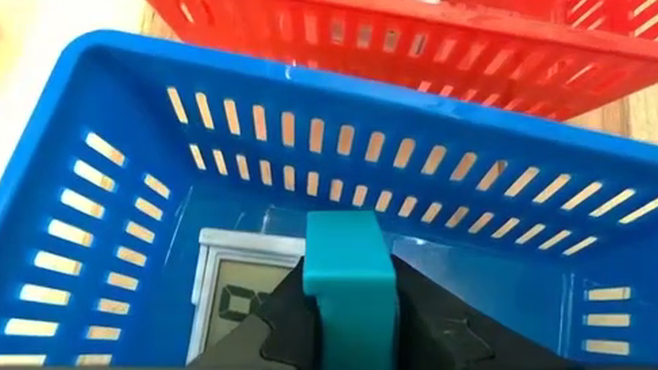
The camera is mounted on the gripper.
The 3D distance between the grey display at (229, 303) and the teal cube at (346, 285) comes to 5 cm.
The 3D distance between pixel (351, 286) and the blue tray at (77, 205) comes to 7 cm.
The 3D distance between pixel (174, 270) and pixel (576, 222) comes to 11 cm.
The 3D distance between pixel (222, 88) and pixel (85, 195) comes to 4 cm.
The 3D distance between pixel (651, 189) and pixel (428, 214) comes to 5 cm.
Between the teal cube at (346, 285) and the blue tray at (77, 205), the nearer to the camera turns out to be the teal cube.
